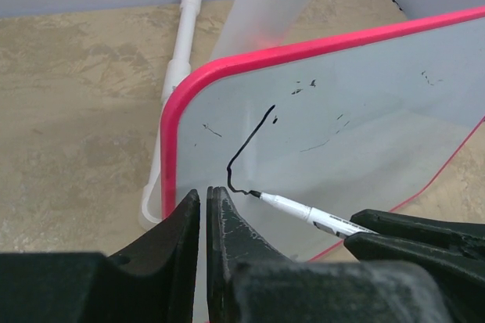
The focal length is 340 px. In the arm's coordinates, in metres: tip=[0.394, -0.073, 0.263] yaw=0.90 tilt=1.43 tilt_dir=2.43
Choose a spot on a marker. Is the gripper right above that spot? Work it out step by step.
Marker: pixel (324, 220)
Going straight down, the gripper lands at: (150, 288)
Gap right in the picture ~ 0.068 m
Gap up in the picture ~ 0.000 m
Picture right, in the arm's axes = (cos(yaw), sin(yaw)) = (cos(0.90), sin(0.90)) = (0.622, 0.783)
Picture up, in the arm's axes = (-sin(yaw), cos(yaw)) = (-0.783, 0.622)
Move = gap right * picture right + gap up * picture up = 0.068 * (0.622, 0.783) + 0.000 * (-0.783, 0.622) = (0.042, 0.053) m
New position = tip + move = (0.394, -0.073) + (0.042, 0.053) = (0.436, -0.020) m
Length of the move = sqrt(0.042**2 + 0.053**2) = 0.068 m
Lined up (within 0.02 m)? 0.068 >= 0.02, so no
